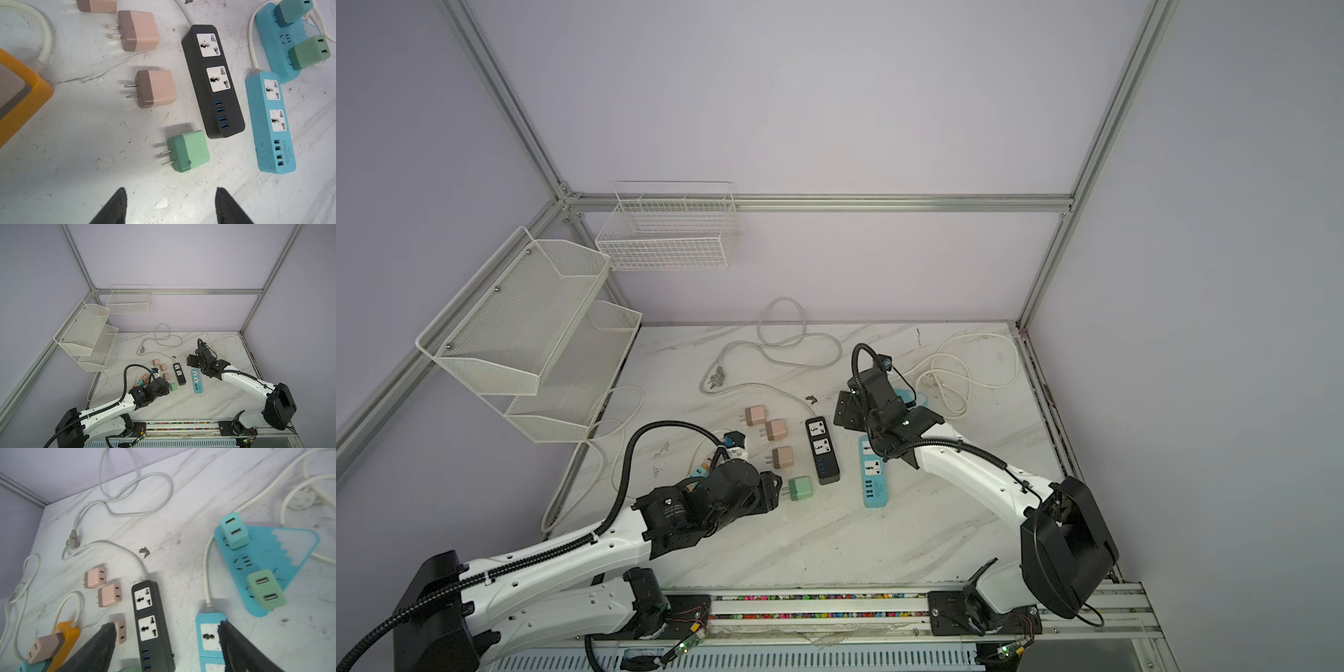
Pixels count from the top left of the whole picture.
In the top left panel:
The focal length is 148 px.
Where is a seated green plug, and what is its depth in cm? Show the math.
Pixel: (309, 51)
Edge pixels: (304, 40), (314, 64)
Span in the image = sqrt((314 - 304)**2 + (64 - 40)**2) = 26 px
Actual span ~ 4.2 cm
Distance = focal length * actual span / span in the image = 148 * 4.2 / 26 = 23.9 cm
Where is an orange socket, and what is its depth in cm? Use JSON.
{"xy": [33, 101], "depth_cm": 14.3}
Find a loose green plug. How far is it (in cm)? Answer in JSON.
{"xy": [186, 151], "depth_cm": 18.1}
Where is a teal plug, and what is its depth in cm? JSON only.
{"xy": [293, 6], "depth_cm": 25.9}
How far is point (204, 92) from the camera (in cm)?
21.0
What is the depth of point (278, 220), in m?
0.25
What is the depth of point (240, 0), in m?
0.31
